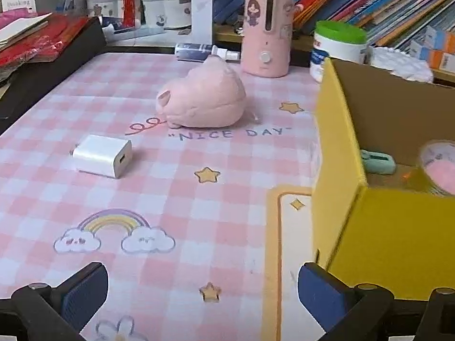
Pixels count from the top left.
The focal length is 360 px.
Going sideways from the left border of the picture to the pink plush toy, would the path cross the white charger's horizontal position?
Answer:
yes
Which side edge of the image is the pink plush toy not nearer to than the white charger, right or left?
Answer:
left
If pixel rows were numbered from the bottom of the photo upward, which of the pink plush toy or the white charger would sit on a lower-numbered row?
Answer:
the white charger
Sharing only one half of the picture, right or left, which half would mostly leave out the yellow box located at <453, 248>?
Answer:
left
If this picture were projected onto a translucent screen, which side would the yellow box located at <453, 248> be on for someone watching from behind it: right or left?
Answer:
left
